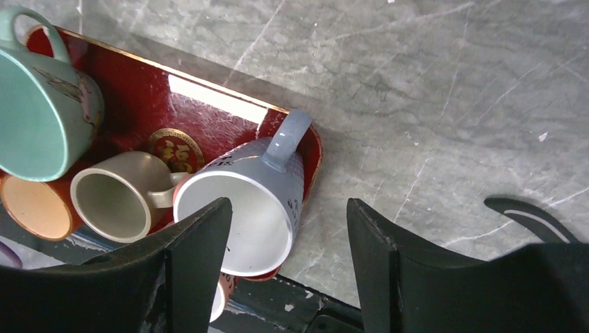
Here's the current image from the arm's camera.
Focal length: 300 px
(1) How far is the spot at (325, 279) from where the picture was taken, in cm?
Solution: 29.0 centimetres
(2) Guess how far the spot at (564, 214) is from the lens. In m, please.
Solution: 0.217 metres
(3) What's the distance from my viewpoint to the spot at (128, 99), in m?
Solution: 0.248 metres
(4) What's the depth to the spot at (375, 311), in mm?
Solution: 88 millimetres
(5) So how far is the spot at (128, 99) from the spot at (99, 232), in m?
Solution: 0.111 metres
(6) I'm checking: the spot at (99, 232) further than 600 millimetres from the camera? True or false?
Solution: false
